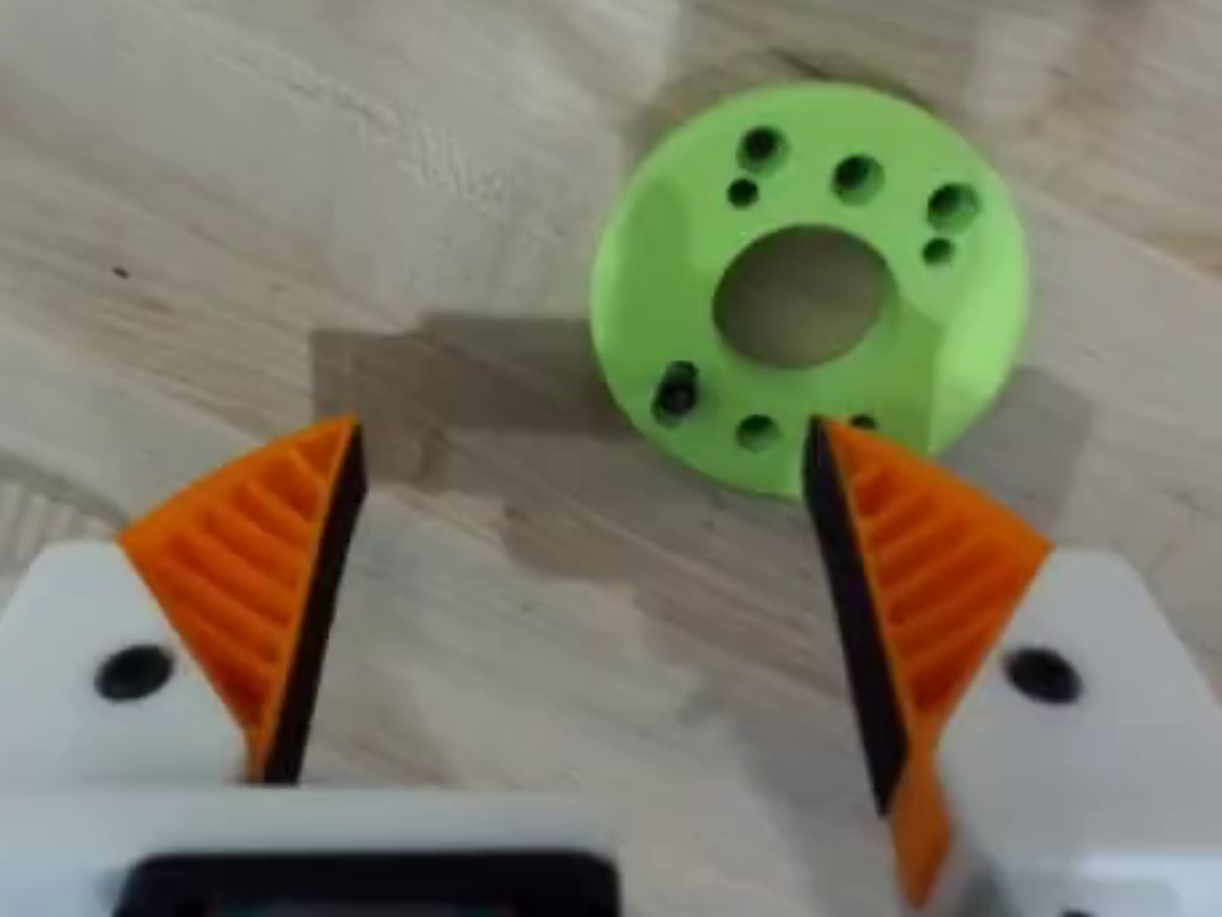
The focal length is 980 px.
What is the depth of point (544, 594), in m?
0.259
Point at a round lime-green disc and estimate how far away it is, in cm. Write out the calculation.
Position in the image: (806, 156)
Endpoints: (598, 349), (1016, 218)
Size in pixels = sqrt((1016 - 598)**2 + (349 - 218)**2) = 438 px
Actual size ~ 8.6 cm
Distance from the camera = focal length * actual size / size in pixels = 980 * 8.6 / 438 = 19.2 cm
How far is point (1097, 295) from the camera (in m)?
0.214
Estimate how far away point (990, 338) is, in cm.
19.8
